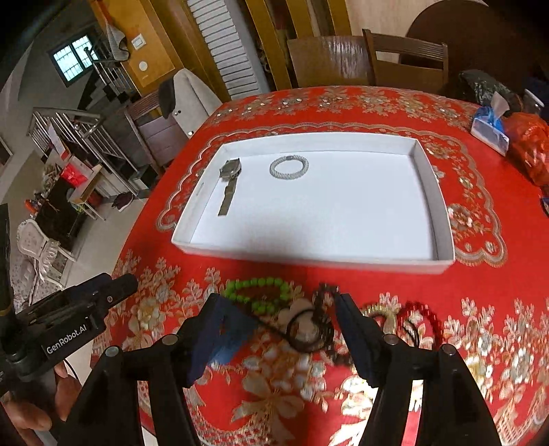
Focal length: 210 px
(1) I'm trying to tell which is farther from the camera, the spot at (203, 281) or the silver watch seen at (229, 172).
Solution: The silver watch seen at (229, 172)
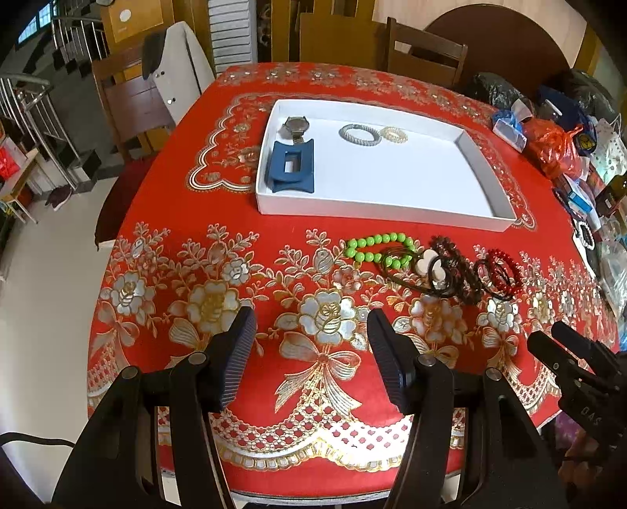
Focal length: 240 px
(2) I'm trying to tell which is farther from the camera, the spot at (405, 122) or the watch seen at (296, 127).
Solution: The spot at (405, 122)
